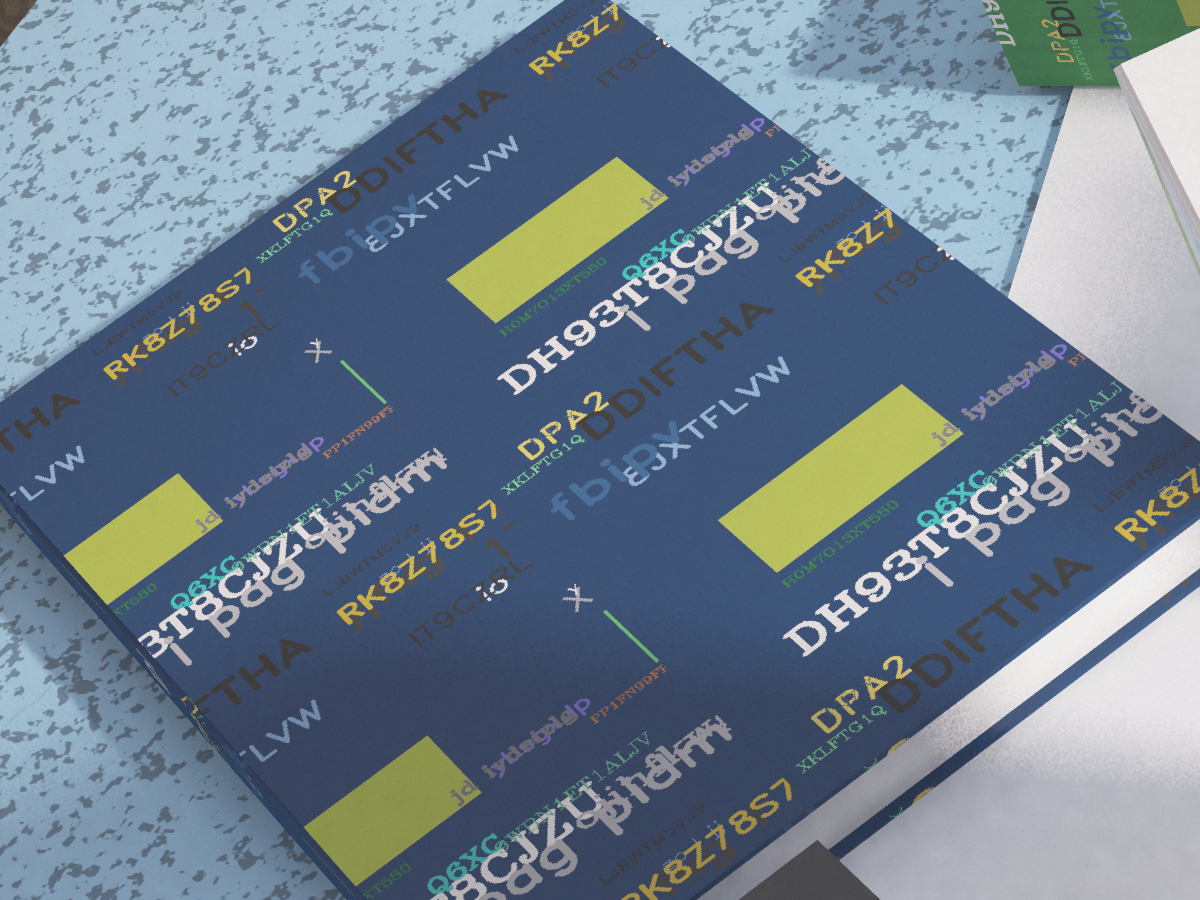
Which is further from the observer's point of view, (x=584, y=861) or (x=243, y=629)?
(x=243, y=629)

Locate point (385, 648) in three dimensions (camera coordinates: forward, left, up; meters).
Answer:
(0.756, 0.033, -0.031)

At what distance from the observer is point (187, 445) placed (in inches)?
31.98

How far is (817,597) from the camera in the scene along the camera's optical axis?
72.6 centimetres

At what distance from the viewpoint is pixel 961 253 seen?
792 mm

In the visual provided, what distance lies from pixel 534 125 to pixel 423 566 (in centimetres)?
10.5

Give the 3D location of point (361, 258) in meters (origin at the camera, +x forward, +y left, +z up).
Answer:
(0.831, 0.041, 0.033)

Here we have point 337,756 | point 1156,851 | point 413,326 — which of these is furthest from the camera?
point 413,326

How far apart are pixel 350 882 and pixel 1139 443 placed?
134 mm

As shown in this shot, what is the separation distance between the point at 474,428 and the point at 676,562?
57 mm

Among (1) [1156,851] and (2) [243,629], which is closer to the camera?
(1) [1156,851]

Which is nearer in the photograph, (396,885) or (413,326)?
(396,885)

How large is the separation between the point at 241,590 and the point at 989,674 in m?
0.14

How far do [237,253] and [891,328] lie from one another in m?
0.14

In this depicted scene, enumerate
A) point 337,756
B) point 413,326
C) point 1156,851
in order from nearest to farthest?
point 1156,851, point 337,756, point 413,326

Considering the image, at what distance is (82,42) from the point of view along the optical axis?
93.9 centimetres

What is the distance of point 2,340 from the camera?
879 mm

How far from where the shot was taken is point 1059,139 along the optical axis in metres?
0.80

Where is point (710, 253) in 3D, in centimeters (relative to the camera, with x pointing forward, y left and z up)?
(79.5, -1.8, 3.2)

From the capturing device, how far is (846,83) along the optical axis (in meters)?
0.84

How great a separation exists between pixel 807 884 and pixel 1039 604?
0.287ft

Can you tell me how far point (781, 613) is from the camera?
727 millimetres

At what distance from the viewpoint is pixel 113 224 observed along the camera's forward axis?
0.89m
